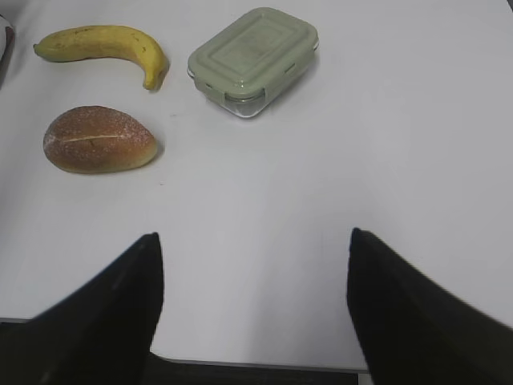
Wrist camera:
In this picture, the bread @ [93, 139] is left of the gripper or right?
Going by the photo, left.
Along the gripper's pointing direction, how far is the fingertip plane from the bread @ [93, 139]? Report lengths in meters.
The bread @ [93, 139] is 0.264 m ahead.
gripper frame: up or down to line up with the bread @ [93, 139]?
It's down.
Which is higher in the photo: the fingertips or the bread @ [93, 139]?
The bread @ [93, 139] is higher in the photo.
